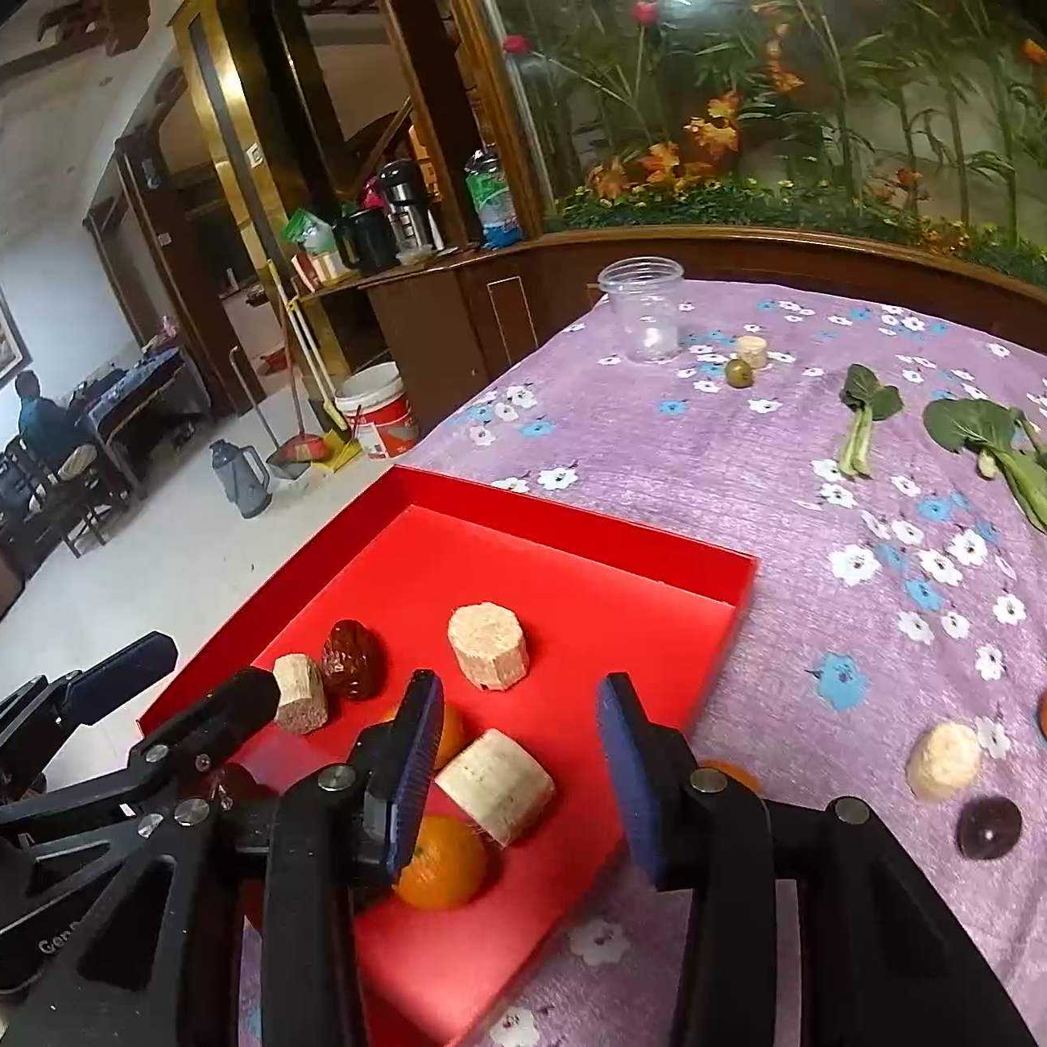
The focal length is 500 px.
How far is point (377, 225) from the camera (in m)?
1.317
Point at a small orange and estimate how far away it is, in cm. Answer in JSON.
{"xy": [445, 871], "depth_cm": 13.8}
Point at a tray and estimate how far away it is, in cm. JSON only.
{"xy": [606, 594], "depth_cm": 24.1}
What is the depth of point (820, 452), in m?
0.277
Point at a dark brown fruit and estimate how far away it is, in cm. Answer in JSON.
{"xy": [352, 652], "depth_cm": 22.3}
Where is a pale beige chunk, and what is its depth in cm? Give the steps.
Location: (486, 638)
Endpoints: (473, 604), (507, 688)
Apparent size = √((507 - 473)² + (688 - 604)²) = 91 px
Actual size ≈ 4.0 cm
Depth = focal length × actual size / apparent size = 500 × 4.0 / 91 = 22.0 cm
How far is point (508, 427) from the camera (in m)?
0.384
